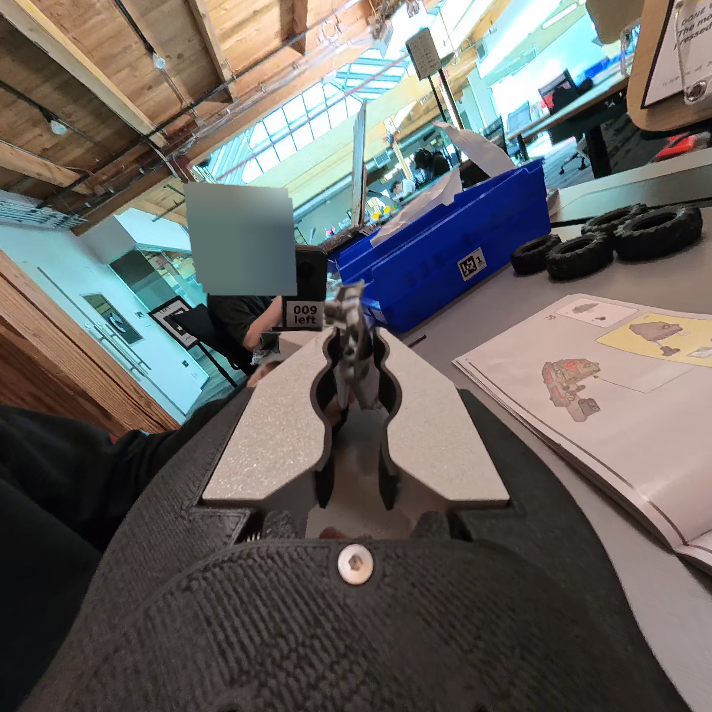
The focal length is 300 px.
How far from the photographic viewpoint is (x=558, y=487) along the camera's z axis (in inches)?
2.59

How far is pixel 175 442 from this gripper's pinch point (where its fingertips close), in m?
0.293

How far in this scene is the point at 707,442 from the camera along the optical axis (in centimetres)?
12.3

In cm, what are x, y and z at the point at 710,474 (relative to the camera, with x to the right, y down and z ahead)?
(13.7, 4.6, 11.5)

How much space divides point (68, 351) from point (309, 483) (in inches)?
35.41

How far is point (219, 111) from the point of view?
4.079 metres

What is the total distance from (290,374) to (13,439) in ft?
1.214

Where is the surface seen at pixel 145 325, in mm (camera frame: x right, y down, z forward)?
(-3176, -462, 4516)

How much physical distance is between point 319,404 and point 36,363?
0.840m

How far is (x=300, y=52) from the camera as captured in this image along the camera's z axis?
4.088m

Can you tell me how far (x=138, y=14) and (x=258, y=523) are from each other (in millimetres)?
4586

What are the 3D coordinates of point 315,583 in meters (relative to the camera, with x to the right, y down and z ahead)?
(-0.007, 0.036, 0.047)

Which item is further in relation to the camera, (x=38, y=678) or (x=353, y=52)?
(x=353, y=52)

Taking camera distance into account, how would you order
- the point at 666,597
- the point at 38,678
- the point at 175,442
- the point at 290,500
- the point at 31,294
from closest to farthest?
1. the point at 290,500
2. the point at 666,597
3. the point at 38,678
4. the point at 175,442
5. the point at 31,294

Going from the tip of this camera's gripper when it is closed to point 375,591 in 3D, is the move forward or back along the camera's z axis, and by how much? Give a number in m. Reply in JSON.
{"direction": "back", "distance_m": 0.106}

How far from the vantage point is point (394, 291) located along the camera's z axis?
1.292ft

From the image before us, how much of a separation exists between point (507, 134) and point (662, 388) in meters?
5.702

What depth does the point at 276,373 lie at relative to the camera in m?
0.100

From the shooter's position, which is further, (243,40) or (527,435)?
(243,40)

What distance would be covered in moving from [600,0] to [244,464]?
2148 mm

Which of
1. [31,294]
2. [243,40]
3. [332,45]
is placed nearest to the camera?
[31,294]

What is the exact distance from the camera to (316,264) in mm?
292

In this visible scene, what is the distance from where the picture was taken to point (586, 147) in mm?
1984

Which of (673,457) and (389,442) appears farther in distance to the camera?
(673,457)

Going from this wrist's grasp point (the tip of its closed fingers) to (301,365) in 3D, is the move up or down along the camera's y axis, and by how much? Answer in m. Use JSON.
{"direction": "down", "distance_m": 0.018}

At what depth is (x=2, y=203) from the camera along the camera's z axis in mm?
3106

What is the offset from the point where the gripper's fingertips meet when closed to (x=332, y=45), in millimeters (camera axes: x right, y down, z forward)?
(-327, -4232, 3927)
